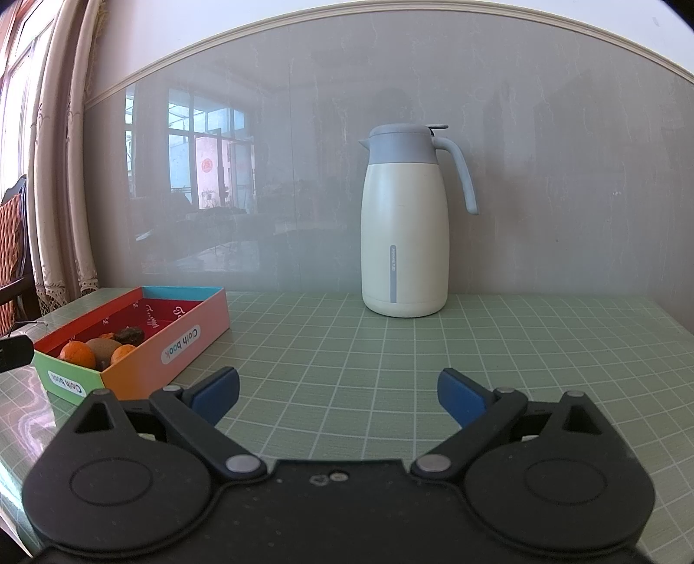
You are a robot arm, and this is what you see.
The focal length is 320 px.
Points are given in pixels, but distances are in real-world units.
Prompt: I'd like to know the distance between point (503, 255) and point (137, 324).
Response: Around 618mm.

Prompt: How far is point (265, 272) from where the picture was taken?
Response: It's roughly 619mm from the lens.

Prompt: I'd like the distance from the camera to point (258, 336).
Response: Looks like 413mm.

Prompt: Kindly provide the distance between point (508, 286) and point (265, 272).
Response: Roughly 454mm.

Prompt: how far apart point (544, 380) and point (238, 309)
Response: About 450mm, straight-line.

Prompt: Say which is nearer to the lens: point (508, 286) or point (544, 380).
Response: Closer: point (544, 380)

Prompt: Depth of point (238, 309) from the viewer?
Response: It's roughly 515mm from the lens.

